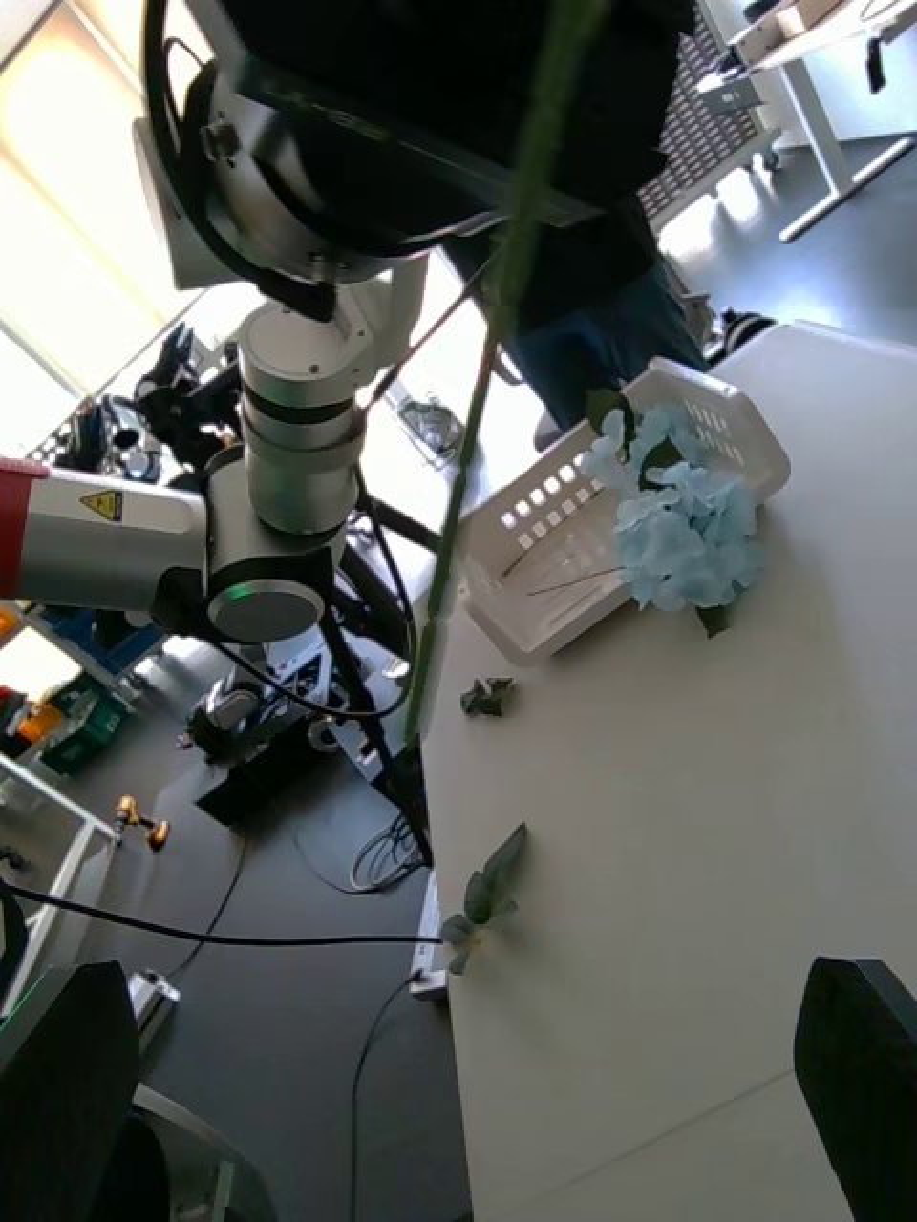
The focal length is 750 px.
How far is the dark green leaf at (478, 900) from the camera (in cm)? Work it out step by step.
True span ≈ 4.5 cm
Edges: (478, 871), (478, 923)
Span in pixels = 923 - 871 = 52 px
Distance = focal length · true span / span in pixels = 750 · 4.5 / 52 = 64.9 cm
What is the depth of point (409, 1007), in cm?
160.8
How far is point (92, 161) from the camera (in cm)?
393.3
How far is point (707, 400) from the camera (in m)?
0.828
